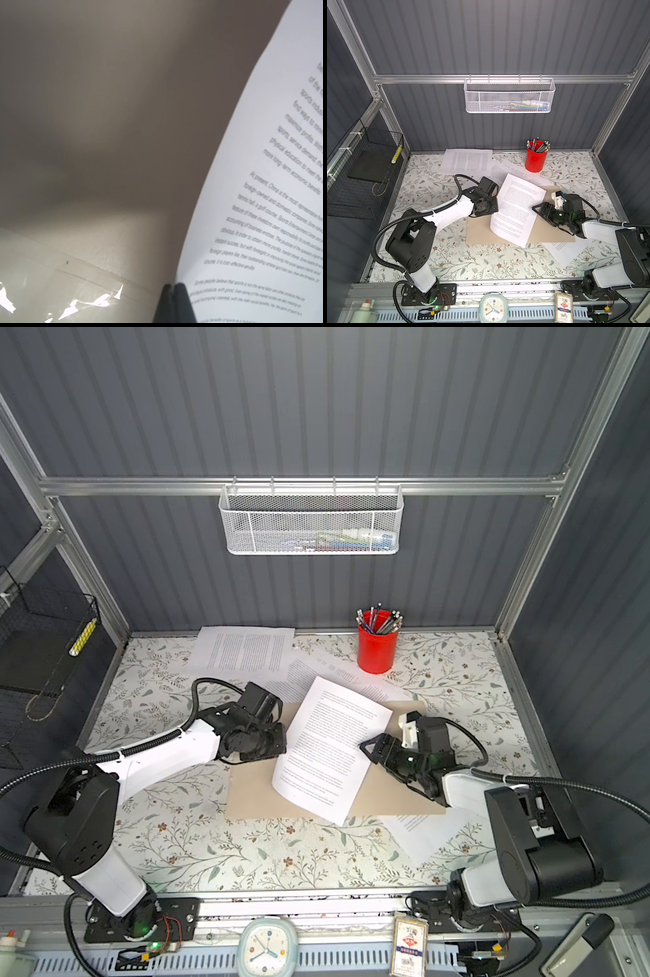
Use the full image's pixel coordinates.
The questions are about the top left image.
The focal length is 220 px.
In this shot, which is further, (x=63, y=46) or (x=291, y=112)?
(x=63, y=46)

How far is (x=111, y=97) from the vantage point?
0.454 feet

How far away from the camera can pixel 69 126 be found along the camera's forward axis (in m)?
0.133

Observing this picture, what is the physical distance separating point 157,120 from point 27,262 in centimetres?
11.2

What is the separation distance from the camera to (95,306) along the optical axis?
143 mm

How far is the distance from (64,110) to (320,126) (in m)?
0.143

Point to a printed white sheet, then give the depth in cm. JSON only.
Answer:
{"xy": [316, 145], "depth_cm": 11.8}

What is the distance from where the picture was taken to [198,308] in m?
0.131

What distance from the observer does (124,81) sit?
14.0 centimetres

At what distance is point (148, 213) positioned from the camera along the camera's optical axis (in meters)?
0.149

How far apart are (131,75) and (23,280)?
0.132 metres

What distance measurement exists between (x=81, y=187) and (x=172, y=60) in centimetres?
9.6

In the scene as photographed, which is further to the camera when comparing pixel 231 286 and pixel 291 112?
pixel 231 286

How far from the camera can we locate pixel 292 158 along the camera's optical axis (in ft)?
0.378

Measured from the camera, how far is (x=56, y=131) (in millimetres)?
132

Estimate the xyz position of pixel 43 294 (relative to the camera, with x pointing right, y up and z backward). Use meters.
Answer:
(-0.071, -0.076, -0.134)

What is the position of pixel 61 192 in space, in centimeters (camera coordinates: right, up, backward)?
(-6.0, -1.8, -13.4)
